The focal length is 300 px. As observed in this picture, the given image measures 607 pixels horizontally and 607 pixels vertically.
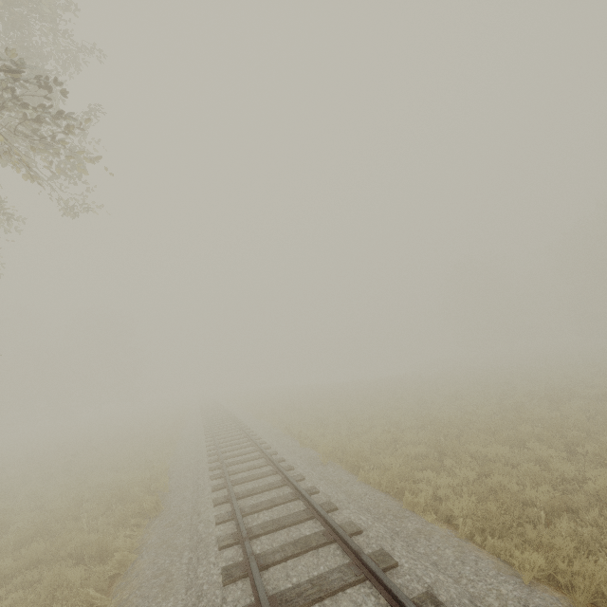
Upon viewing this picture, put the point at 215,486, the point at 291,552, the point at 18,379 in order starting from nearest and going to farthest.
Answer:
the point at 291,552 < the point at 215,486 < the point at 18,379

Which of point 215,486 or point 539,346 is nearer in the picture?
point 215,486

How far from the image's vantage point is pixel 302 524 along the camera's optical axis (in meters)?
6.17

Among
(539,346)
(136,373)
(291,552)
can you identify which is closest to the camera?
(291,552)

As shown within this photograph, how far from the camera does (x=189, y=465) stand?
1248 cm

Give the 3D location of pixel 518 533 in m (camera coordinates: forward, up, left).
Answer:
(5.41, -4.10, -3.83)

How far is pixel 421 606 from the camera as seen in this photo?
3729 millimetres

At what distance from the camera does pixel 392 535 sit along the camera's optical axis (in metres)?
5.52

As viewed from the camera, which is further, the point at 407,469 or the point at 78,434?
the point at 78,434

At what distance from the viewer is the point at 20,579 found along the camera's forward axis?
6.28 m

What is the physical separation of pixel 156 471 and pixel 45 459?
1220cm

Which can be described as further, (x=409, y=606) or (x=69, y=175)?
(x=69, y=175)

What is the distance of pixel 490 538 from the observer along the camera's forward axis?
5324 millimetres

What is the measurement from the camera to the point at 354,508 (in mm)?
6578

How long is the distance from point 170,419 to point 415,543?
31406 mm

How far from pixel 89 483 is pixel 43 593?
8.61 meters

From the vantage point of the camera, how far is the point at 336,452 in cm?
1088

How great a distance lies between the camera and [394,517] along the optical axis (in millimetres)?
6207

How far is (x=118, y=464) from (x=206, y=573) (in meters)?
12.5
